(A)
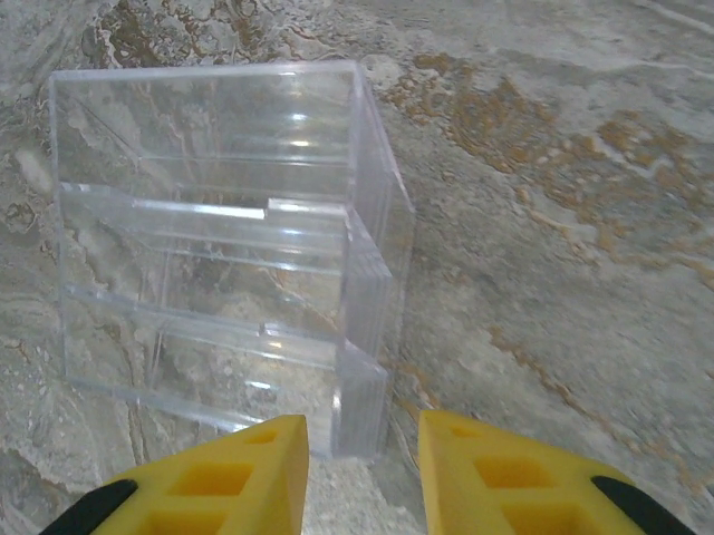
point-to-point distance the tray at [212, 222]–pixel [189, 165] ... 3.0 centimeters
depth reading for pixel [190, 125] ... 19.2 centimeters
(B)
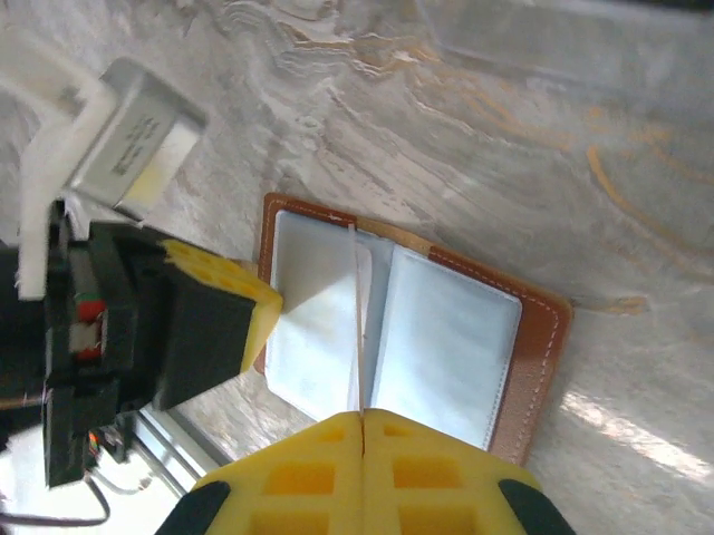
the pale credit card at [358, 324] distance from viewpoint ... 18.2 centimeters
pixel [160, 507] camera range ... 37.7 centimeters
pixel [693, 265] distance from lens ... 12.5 centimeters
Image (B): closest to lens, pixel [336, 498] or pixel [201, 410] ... pixel [336, 498]
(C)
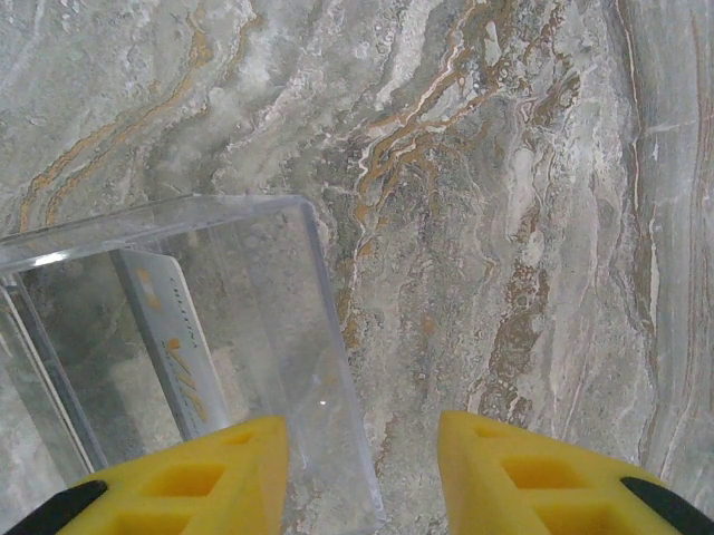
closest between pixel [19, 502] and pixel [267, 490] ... pixel [267, 490]
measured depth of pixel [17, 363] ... 14.2 centimeters
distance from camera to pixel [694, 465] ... 30.4 centimeters
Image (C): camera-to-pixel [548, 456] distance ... 7.0 centimeters
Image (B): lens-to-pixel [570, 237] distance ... 14.3 centimeters
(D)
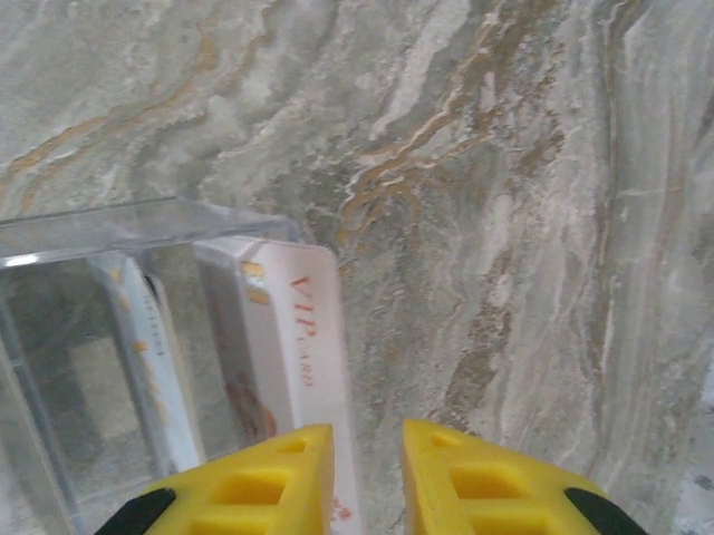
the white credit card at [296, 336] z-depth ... 10.9 centimeters
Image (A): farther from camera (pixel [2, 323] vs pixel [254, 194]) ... pixel [2, 323]
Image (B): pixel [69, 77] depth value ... 12.6 centimeters
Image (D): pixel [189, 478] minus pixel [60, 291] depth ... -7.8 centimeters
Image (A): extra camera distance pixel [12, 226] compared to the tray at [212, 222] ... 4.2 centimeters
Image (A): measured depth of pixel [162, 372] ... 19.1 centimeters
